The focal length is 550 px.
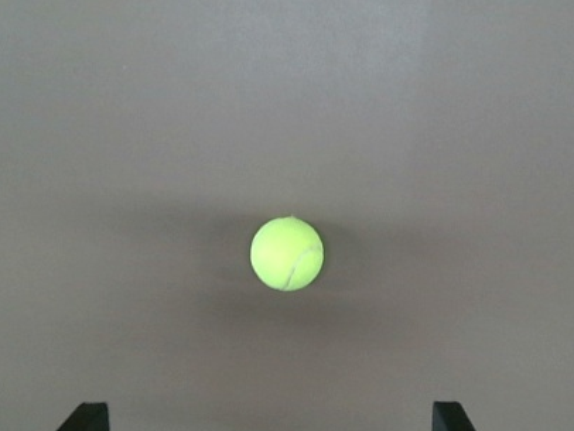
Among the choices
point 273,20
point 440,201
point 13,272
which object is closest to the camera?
point 273,20

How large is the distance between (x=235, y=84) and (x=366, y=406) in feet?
1.15

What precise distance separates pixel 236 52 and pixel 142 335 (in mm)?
294

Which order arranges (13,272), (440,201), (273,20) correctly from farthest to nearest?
1. (13,272)
2. (440,201)
3. (273,20)

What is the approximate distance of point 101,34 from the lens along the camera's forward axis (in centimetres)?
49.3

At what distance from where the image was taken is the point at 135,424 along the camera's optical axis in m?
0.58

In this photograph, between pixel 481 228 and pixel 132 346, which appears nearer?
pixel 481 228

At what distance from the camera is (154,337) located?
559 mm

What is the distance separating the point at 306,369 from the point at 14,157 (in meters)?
0.35

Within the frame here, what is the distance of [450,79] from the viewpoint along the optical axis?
19.25 inches

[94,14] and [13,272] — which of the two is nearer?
[94,14]

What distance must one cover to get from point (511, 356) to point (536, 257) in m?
0.11

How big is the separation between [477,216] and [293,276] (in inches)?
7.36

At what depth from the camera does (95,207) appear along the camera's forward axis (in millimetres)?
530

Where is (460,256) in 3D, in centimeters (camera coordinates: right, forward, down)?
(16.8, 52.7, 4.0)

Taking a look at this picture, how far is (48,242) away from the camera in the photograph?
0.54 metres

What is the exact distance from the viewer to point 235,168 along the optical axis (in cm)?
51.7

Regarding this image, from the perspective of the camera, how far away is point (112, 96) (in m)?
0.51

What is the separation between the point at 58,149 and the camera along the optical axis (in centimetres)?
51.9

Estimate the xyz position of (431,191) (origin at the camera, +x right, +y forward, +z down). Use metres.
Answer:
(0.137, 0.514, -0.023)

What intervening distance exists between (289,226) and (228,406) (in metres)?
0.22

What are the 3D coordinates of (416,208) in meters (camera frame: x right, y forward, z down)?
(0.123, 0.518, -0.007)

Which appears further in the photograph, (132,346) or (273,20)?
(132,346)
